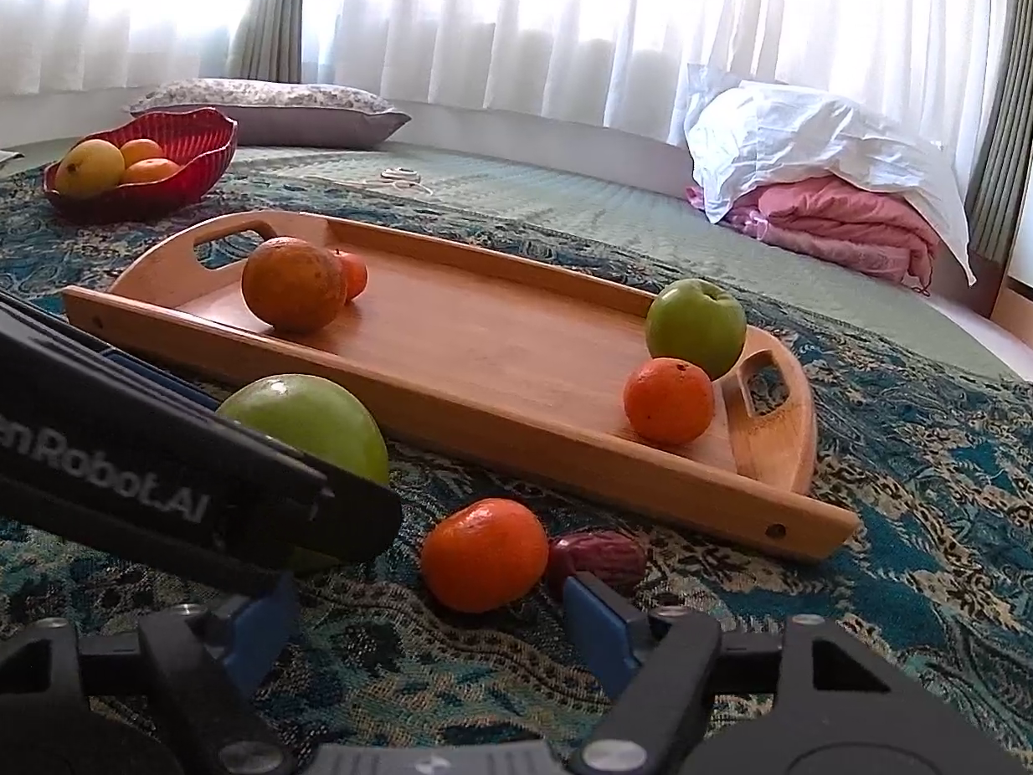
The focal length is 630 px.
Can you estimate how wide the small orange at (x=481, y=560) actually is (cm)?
3 centimetres.
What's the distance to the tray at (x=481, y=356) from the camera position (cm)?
32 centimetres.
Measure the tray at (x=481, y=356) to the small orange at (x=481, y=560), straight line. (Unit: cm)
17 centimetres.
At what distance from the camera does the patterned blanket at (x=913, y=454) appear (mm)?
305 millimetres.
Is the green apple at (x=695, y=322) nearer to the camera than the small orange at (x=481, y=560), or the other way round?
The small orange.
